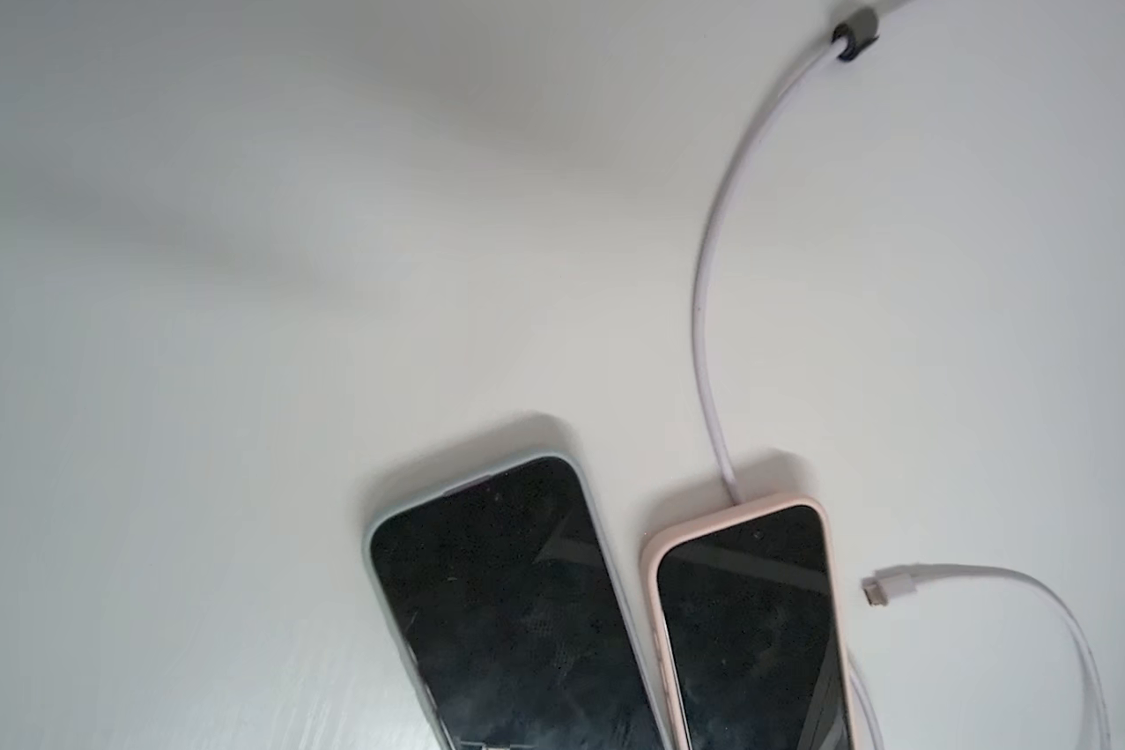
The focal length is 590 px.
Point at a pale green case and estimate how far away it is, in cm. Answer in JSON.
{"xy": [524, 674], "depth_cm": 20.8}
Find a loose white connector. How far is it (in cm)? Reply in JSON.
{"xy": [877, 595], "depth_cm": 26.0}
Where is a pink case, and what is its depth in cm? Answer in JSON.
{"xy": [753, 692], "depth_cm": 23.7}
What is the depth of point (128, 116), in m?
0.16
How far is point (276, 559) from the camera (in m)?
0.18
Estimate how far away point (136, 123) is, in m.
0.16
